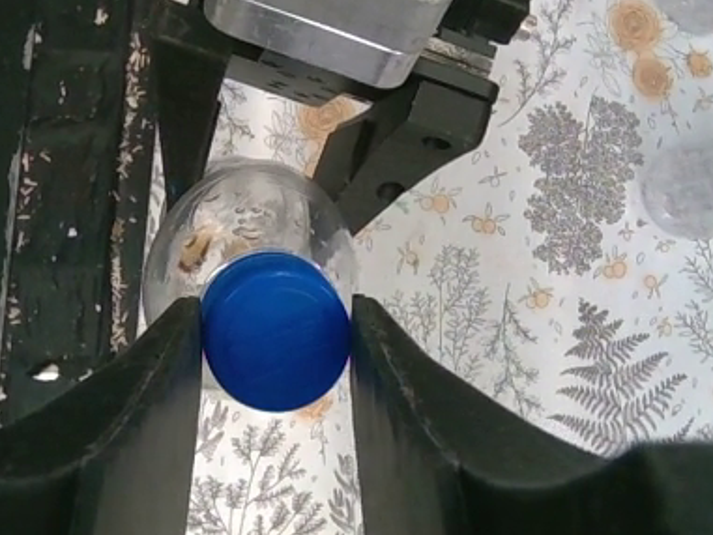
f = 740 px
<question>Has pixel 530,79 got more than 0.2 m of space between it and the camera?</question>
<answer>yes</answer>
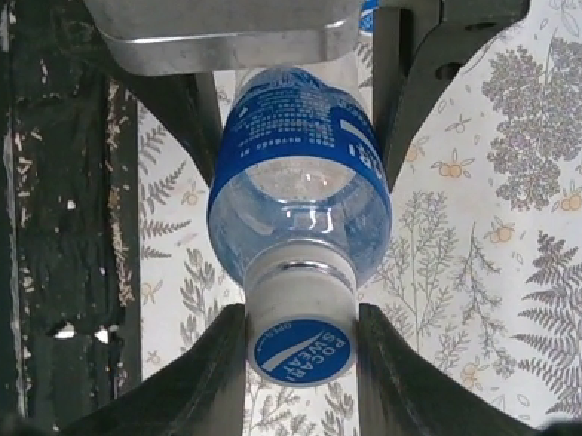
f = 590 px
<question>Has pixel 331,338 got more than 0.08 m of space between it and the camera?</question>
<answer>yes</answer>
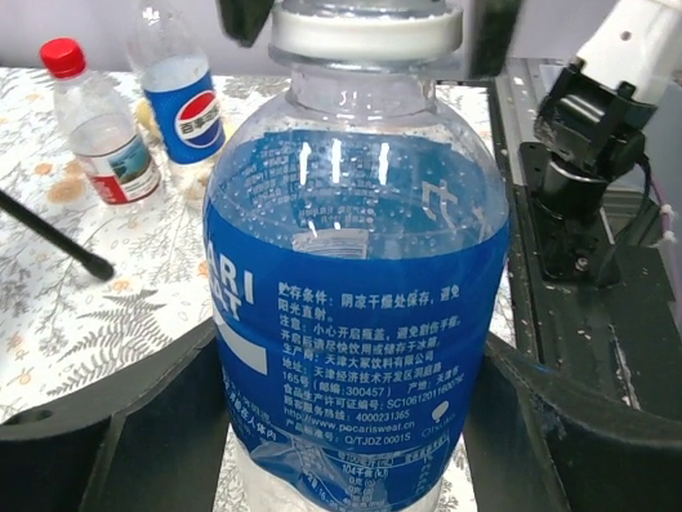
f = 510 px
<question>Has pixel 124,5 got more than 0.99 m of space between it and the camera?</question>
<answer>no</answer>
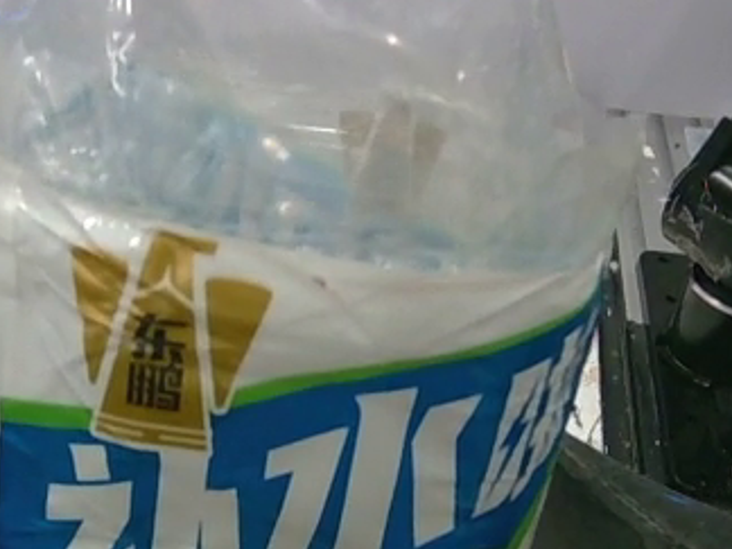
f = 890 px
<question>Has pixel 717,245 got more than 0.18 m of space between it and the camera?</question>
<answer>yes</answer>
